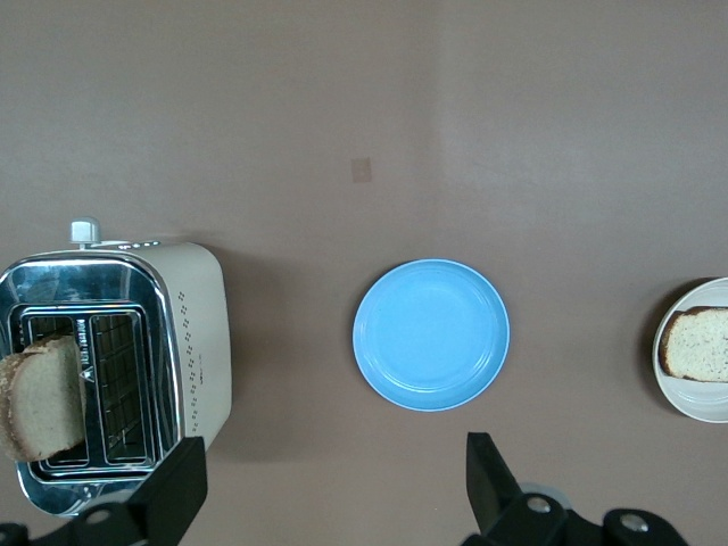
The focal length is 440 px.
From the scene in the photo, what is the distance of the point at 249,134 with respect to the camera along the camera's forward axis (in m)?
0.537

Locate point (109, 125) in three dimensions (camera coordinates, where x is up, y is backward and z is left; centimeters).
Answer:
(18.5, -53.0, 31.3)

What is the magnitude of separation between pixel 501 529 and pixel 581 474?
0.626 m

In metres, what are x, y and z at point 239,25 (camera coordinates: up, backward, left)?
(0.300, -0.519, 0.152)

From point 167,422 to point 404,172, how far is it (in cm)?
37.9

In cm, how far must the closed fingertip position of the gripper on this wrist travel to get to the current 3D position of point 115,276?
30.1

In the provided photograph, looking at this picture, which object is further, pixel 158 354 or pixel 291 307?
pixel 291 307

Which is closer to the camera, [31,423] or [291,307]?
[31,423]

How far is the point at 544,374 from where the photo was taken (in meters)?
0.591

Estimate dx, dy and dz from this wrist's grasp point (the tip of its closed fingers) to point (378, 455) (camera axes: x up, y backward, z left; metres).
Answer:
(-0.180, -0.436, -0.025)

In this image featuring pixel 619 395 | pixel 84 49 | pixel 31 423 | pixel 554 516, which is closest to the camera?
pixel 554 516

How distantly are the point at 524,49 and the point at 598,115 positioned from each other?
0.124 m

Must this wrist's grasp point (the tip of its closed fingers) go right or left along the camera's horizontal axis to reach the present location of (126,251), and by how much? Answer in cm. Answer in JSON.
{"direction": "left", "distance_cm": 20.2}

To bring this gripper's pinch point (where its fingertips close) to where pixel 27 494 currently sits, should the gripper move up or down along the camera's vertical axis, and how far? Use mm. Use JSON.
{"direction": "down", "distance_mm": 137}

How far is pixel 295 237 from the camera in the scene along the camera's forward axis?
556mm

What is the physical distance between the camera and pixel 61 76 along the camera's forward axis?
0.521 m

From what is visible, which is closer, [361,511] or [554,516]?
[554,516]

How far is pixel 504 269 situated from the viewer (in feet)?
1.869

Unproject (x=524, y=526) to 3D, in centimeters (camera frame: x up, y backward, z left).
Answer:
(-5.5, -9.7, -3.5)

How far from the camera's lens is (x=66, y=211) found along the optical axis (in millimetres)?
543

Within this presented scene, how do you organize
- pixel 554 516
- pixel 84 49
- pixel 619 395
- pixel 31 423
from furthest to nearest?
pixel 619 395, pixel 84 49, pixel 31 423, pixel 554 516

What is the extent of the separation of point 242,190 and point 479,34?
344 mm

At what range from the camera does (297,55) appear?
1.723 ft

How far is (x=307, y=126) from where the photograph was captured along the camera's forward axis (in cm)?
53.8

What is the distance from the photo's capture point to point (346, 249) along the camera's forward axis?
1.839ft

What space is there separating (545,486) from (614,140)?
474mm

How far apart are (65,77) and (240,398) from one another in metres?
0.447
